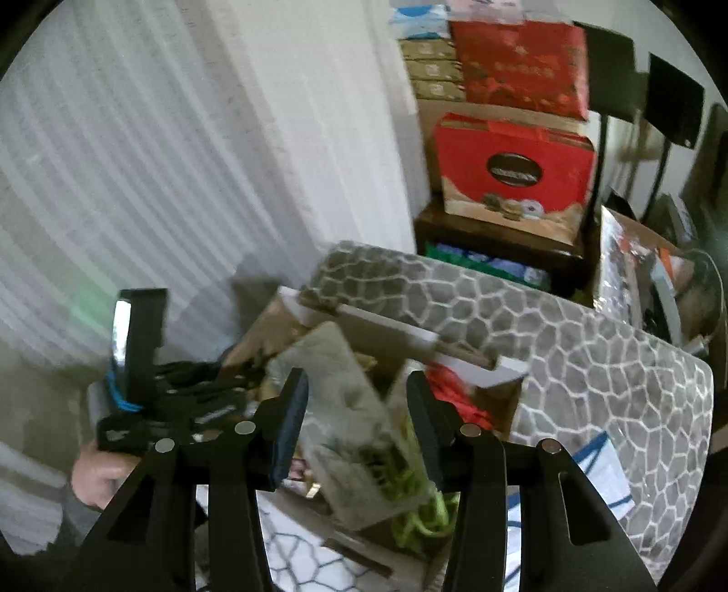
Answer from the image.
Q: From the camera, how far is the spot at pixel [173, 281] (meters)?
A: 0.410 metres
Q: Say which is nearer to the lens: the spot at pixel [198, 274] or the spot at pixel [237, 129].
A: the spot at pixel [237, 129]
Q: The spot at pixel [421, 460] is how far from the camera (meters)?
A: 0.163 metres
Q: Which of the spot at pixel [180, 179] and the spot at pixel [162, 395] is at the front, depth-wise?
A: the spot at pixel [162, 395]
Q: What's the 3D distance the spot at pixel [237, 129] to the spot at pixel [421, 460] (meters)?
A: 0.411 metres
Q: Say the depth of the spot at pixel [497, 375]. (Unit: meters)
A: 0.189 metres
